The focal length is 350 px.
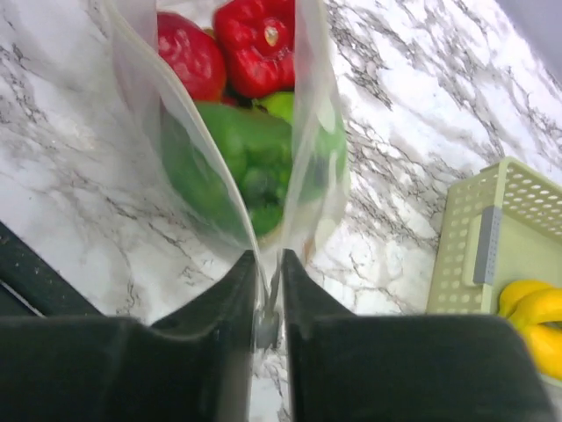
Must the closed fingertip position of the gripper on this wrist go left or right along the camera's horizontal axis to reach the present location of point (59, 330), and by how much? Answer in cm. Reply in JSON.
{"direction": "left", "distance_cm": 1.6}

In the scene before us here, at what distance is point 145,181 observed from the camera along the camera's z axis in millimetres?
306

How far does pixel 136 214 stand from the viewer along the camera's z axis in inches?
11.76

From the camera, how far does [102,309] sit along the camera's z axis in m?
0.276

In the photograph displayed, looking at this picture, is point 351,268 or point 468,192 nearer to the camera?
point 351,268

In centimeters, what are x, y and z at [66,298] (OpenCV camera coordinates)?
(-17.3, 6.8, 27.2)

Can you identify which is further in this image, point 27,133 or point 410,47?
point 410,47

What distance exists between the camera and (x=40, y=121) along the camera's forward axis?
11.22 inches

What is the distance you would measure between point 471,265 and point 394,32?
0.316 m

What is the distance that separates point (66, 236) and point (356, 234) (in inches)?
10.77

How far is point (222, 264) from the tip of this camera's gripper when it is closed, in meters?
0.178

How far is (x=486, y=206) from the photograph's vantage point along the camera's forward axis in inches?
13.88

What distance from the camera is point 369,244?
37.7 cm

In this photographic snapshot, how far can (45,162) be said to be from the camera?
0.921ft

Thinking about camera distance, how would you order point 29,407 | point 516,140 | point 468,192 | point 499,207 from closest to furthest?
point 29,407 → point 499,207 → point 468,192 → point 516,140

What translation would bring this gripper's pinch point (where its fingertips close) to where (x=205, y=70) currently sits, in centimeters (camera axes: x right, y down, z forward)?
(-4.6, -11.4, 7.9)

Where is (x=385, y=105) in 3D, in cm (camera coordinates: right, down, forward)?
(12.7, -13.3, 42.5)

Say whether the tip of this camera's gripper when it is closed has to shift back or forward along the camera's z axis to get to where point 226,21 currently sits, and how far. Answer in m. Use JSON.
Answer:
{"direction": "forward", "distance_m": 0.082}

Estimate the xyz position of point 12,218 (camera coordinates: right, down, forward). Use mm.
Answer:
(-211, 4, 266)

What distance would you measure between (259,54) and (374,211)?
219 mm

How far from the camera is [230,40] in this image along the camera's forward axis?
233 mm

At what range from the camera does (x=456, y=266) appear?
36.8 centimetres

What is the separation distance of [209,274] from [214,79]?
0.167m

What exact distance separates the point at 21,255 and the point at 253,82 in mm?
223

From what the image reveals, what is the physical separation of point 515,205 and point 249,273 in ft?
1.441

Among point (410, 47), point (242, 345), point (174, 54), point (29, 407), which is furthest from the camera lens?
point (410, 47)

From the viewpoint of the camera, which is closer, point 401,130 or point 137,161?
point 137,161
